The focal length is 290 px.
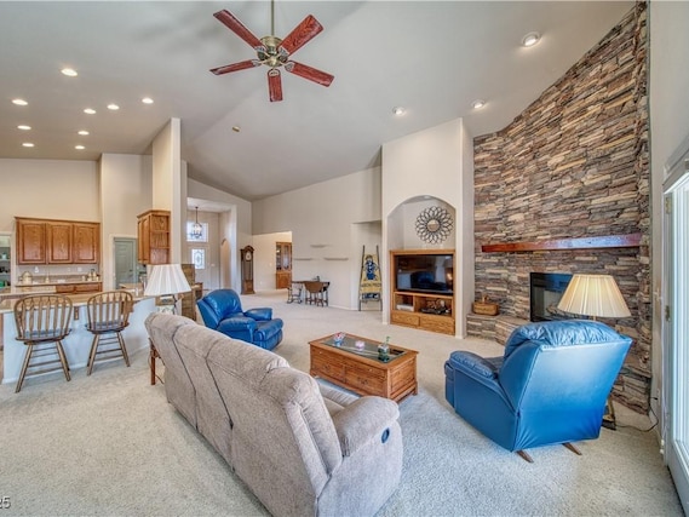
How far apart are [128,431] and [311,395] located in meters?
2.06

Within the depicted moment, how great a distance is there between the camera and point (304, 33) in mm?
2455

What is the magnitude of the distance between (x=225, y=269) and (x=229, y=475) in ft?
34.0

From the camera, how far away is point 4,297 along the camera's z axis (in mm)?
4368

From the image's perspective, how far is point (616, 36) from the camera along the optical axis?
3.30 m

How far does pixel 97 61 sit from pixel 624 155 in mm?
6013

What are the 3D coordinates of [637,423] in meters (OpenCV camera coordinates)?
(2.43, 1.38, 2.59)

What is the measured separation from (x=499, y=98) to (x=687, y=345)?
3.87 meters

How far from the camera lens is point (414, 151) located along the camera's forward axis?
562cm

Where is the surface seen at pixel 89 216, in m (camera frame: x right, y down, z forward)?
(-5.89, -0.97, 6.43)

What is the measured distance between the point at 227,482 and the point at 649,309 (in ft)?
12.1

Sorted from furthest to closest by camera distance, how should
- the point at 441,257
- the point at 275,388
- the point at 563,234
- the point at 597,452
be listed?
the point at 441,257 → the point at 563,234 → the point at 597,452 → the point at 275,388

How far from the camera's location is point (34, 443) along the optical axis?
2045mm

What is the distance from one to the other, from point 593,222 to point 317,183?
251 inches

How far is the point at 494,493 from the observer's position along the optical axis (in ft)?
5.82

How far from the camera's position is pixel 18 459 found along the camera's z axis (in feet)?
6.18

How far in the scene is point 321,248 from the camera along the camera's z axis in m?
8.58

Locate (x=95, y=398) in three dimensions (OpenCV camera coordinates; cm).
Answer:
(-243, 136, 272)

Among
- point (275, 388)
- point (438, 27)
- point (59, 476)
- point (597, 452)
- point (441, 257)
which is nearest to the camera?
point (275, 388)

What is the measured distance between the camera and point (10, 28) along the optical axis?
2.73 meters

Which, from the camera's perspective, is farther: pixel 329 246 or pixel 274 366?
pixel 329 246

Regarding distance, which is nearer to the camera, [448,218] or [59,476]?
[59,476]
